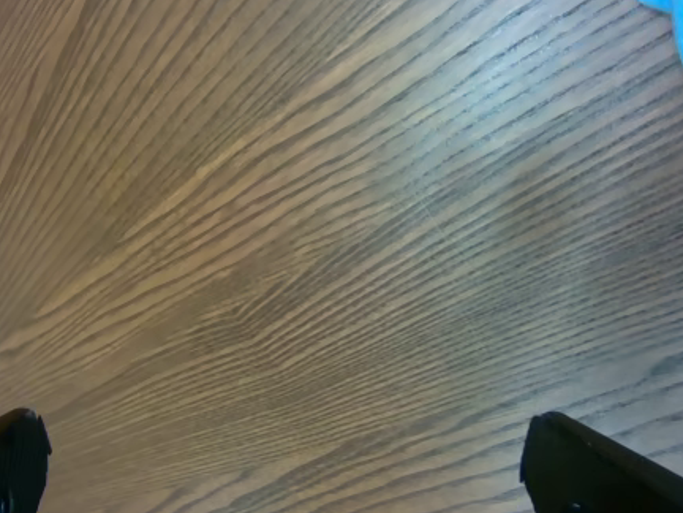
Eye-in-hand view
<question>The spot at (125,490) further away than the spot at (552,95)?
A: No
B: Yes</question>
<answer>B: Yes</answer>
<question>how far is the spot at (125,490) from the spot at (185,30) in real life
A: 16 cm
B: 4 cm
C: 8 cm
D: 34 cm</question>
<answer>D: 34 cm</answer>
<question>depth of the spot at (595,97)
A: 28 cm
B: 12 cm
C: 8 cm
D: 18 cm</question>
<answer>D: 18 cm</answer>
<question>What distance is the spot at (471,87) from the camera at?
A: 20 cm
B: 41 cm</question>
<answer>A: 20 cm</answer>
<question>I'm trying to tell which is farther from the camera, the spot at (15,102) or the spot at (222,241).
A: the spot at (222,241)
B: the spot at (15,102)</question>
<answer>B: the spot at (15,102)</answer>
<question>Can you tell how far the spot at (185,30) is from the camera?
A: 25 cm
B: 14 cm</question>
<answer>A: 25 cm</answer>
